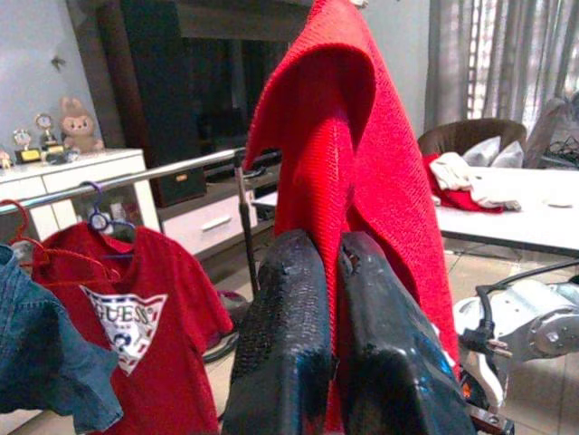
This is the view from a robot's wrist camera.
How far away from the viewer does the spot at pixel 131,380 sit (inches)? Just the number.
34.3
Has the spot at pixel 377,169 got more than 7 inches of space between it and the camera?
no
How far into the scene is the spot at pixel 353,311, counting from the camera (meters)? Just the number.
0.064
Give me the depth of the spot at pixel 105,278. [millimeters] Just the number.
785
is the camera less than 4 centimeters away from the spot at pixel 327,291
no
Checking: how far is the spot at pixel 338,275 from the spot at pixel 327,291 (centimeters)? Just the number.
0.4
